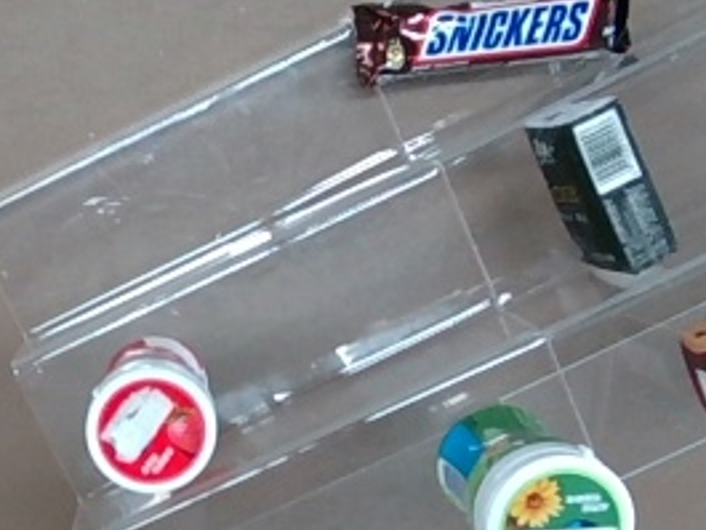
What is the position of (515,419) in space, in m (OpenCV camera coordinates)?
(0.062, 0.060, 0.420)

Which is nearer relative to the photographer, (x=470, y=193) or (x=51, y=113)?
(x=51, y=113)

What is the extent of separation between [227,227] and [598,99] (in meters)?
0.191

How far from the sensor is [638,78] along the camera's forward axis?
57.9cm

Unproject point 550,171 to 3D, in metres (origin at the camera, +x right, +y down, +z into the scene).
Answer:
(0.088, -0.042, 0.510)

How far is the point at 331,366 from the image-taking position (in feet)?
1.903

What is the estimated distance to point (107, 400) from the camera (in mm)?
391

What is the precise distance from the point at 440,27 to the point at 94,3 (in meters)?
0.175

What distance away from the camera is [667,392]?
51.8 cm

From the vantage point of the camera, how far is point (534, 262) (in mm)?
590

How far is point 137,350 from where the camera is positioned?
430 millimetres

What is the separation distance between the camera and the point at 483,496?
37.3cm

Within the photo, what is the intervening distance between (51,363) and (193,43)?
0.595 feet

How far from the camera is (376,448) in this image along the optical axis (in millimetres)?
572

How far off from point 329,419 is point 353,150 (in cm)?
14.3

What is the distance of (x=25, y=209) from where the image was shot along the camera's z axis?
1.781 feet

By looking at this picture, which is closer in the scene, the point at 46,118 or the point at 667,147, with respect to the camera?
the point at 46,118

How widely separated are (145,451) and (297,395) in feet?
0.614

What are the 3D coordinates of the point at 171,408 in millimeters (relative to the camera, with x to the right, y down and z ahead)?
(-68, 55, 395)

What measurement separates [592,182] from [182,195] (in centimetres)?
20.6

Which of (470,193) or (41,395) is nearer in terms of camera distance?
(41,395)
